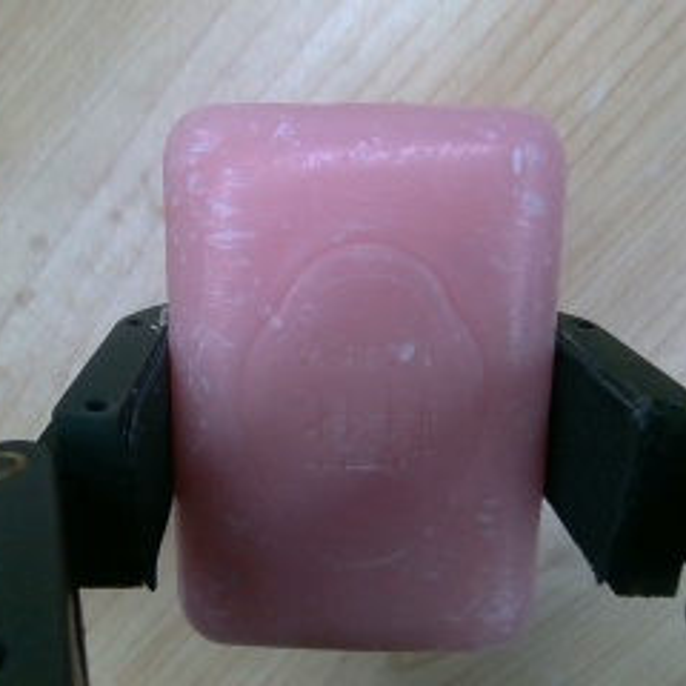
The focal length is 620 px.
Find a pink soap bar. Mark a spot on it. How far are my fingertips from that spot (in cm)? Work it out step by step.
Where the fingertips would meet: pixel (344, 354), depth ≈ 11.2 cm
Pink soap bar: pixel (367, 215), depth ≈ 7.3 cm
Forward = object depth - fingertip depth = 7.3 - 11.2 = -3.9 cm
Right of the fingertips ≈ -0.1 cm
Down from the fingertips ≈ -1.7 cm
Distance = √(forward² + right² + down²) = √((-3.9)² + (-0.1)² + (-1.7)²) = 4.3 cm
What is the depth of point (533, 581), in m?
0.085
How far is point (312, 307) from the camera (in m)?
0.076
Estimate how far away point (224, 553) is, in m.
0.085
